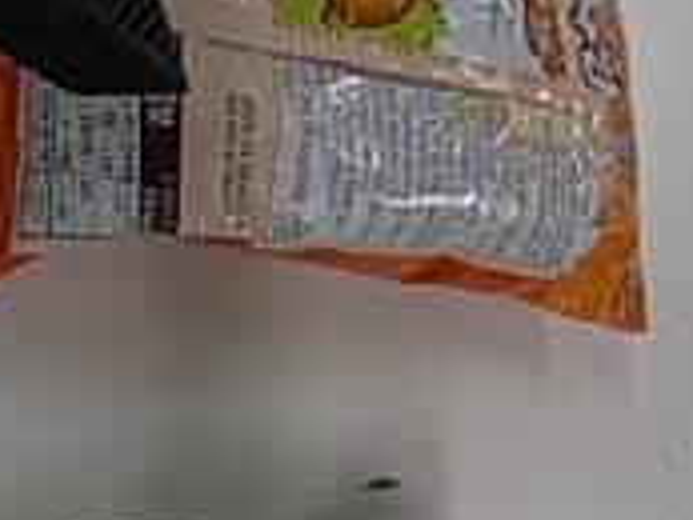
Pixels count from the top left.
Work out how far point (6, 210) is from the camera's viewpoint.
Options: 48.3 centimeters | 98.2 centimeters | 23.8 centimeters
23.8 centimeters
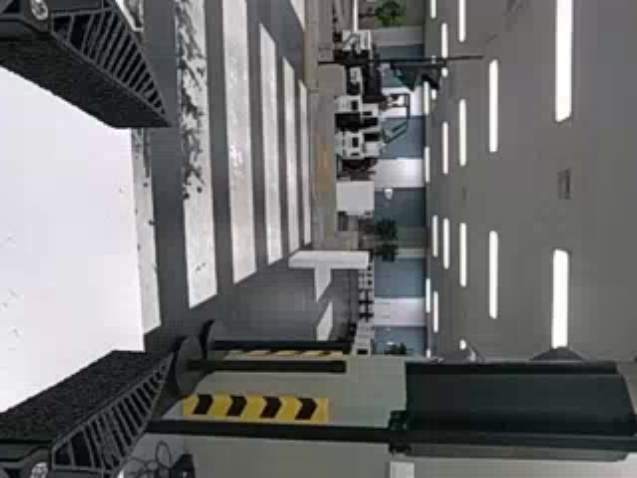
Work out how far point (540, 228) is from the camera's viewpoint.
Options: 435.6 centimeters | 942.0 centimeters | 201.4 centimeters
435.6 centimeters
